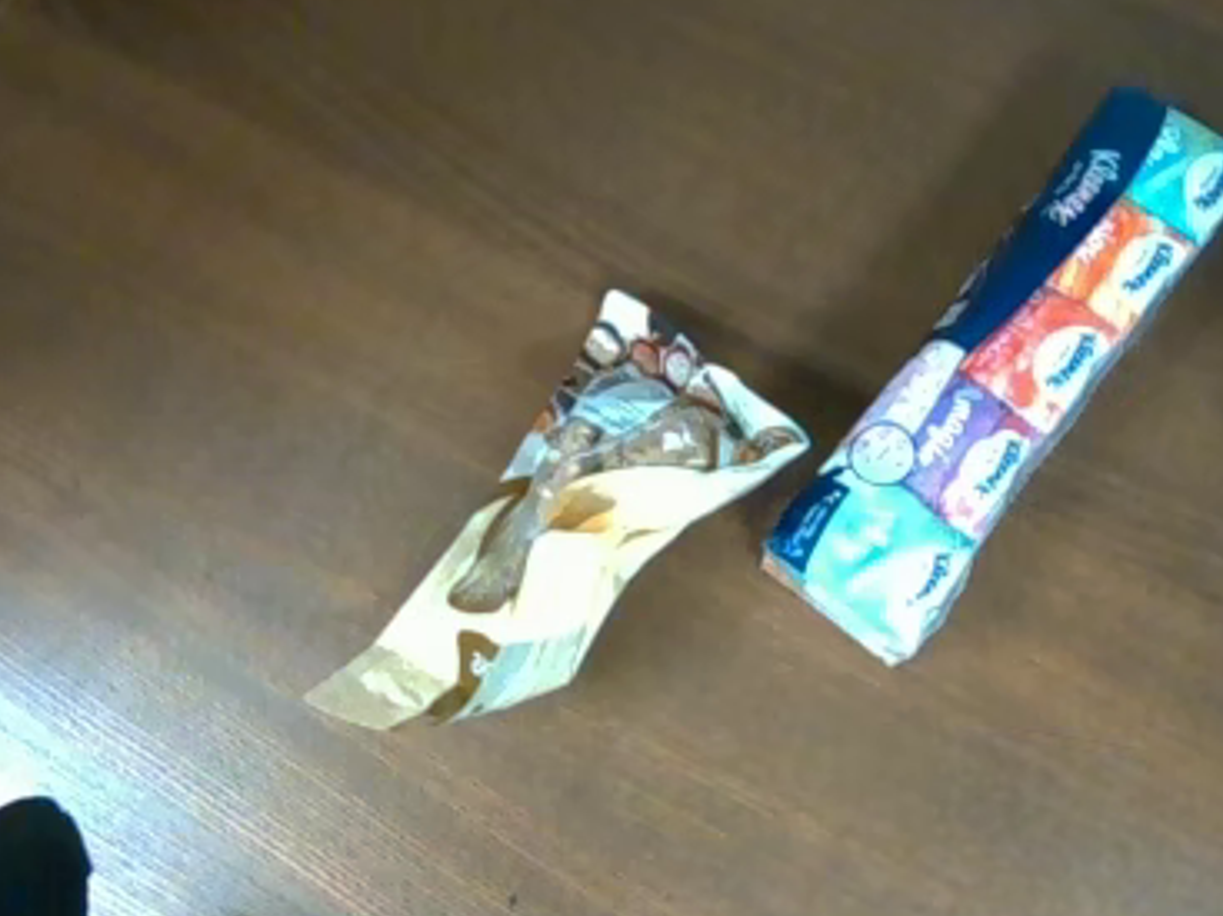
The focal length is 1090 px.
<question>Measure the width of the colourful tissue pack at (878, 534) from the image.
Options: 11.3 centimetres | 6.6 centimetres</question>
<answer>6.6 centimetres</answer>
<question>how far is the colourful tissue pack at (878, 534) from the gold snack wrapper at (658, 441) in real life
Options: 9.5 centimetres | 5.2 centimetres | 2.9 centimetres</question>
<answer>9.5 centimetres</answer>
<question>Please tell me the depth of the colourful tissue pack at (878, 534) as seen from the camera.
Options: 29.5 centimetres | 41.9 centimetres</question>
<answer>41.9 centimetres</answer>
